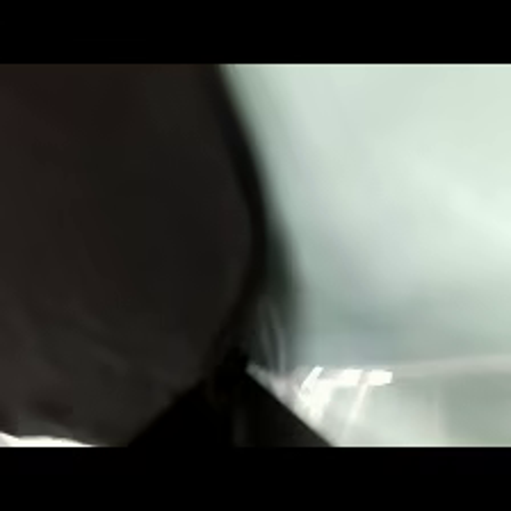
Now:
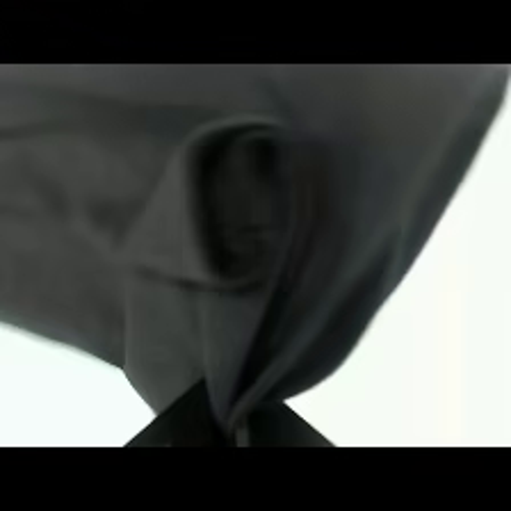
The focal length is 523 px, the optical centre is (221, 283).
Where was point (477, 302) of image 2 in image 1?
out of view
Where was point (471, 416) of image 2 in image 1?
out of view
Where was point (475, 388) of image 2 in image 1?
out of view
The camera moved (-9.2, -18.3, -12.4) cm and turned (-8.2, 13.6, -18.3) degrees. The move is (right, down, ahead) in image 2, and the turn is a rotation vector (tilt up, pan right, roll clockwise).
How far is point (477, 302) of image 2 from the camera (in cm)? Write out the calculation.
Match in image 1: out of view, so can't triangulate
Estimated depth ~ 17.6 cm
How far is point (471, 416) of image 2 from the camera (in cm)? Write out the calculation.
Match in image 1: out of view, so can't triangulate
Estimated depth ~ 20.2 cm
